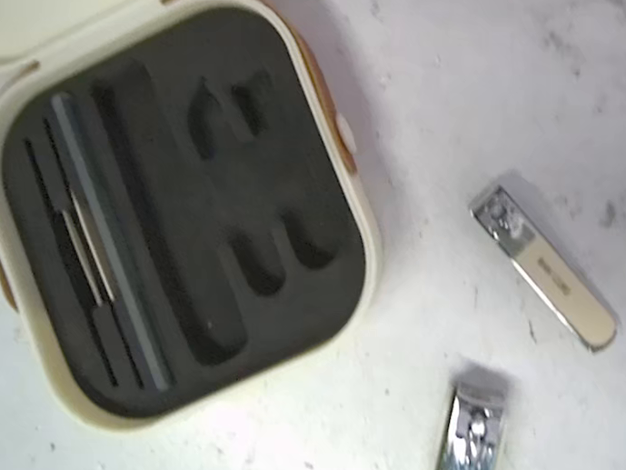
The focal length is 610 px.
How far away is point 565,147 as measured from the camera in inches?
6.92

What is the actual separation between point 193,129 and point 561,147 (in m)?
0.11

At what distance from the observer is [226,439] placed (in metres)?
0.21

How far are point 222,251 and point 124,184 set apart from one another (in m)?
0.04

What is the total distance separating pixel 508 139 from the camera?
18.0 cm

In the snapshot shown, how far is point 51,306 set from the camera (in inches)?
8.01

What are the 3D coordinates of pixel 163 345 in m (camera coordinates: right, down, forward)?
(-0.042, 0.029, 0.195)

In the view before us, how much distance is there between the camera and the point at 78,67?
196 millimetres

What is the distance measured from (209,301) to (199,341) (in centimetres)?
1.1

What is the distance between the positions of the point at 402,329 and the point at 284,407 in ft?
0.14

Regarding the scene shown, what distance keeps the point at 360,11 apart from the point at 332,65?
18mm

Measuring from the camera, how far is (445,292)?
0.19 meters

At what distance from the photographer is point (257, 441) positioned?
20.6cm

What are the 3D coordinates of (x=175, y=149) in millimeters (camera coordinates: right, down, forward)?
(-40, -25, 191)

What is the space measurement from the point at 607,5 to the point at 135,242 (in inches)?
6.18

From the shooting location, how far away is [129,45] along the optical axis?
19.1cm

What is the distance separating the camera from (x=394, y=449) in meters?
0.20

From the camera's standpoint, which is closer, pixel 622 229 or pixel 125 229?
pixel 622 229

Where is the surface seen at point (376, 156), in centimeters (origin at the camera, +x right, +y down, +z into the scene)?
(2.1, -2.3, 19.0)
